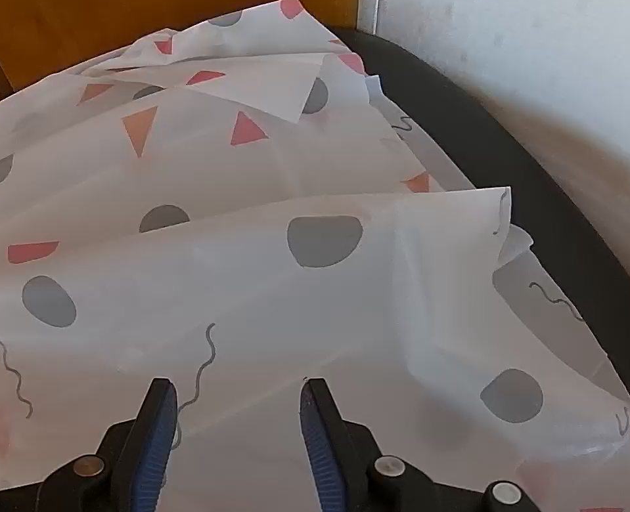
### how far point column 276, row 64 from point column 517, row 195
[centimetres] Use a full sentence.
The 3D distance between point column 276, row 64 and point column 517, row 195 comes to 19.5 cm.

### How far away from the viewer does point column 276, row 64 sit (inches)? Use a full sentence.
Measured from the camera, point column 276, row 64 is 10.4 in away.

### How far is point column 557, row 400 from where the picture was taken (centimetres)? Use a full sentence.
Relative to the camera, point column 557, row 400 sits at a depth of 15.2 cm.

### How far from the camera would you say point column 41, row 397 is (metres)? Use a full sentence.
Measured from the camera, point column 41, row 397 is 0.164 m away.

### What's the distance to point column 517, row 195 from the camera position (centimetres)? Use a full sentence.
The z-distance from the camera to point column 517, row 195 is 26.9 cm.

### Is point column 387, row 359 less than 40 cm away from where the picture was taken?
yes

